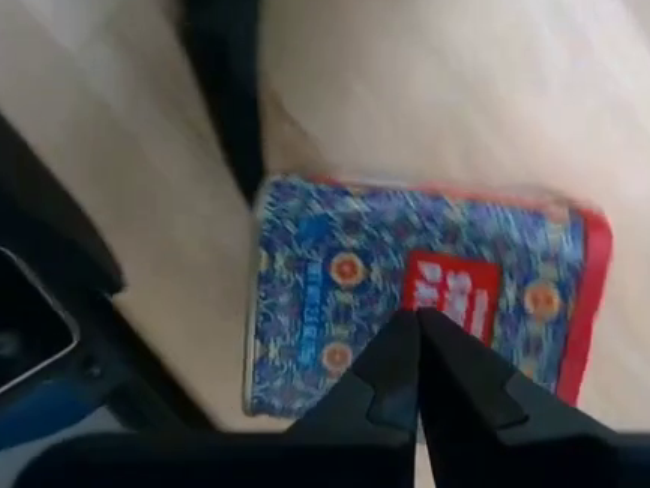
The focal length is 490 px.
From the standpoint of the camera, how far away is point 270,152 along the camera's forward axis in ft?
0.527

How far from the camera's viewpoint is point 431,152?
14.9 centimetres

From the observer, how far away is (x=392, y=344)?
3.20 inches

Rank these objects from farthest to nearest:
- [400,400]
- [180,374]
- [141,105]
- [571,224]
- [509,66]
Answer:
[180,374] → [141,105] → [509,66] → [571,224] → [400,400]

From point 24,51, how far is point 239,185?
10.4cm

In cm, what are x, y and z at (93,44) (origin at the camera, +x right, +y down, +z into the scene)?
(-7.4, -6.5, 16.5)

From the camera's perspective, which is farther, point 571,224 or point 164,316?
point 164,316

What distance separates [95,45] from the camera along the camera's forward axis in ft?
0.540

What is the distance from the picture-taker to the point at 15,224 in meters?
0.107

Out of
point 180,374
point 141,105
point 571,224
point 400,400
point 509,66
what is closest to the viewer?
point 400,400

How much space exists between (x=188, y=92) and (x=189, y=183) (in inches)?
1.17

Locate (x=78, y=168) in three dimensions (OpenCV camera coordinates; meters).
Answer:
(-0.084, -0.026, 0.177)

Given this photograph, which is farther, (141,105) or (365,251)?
(141,105)

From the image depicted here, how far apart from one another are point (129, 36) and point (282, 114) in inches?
2.16

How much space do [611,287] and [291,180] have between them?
0.108 m

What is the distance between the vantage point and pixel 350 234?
0.372ft

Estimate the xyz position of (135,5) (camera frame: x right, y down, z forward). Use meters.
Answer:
(-0.059, -0.075, 0.159)

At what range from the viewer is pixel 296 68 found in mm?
153

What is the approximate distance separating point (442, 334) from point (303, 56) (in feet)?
0.336

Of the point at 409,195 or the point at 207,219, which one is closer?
the point at 409,195

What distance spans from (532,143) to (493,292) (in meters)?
0.058

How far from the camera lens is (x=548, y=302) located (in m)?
0.107

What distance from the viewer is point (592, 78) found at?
134mm
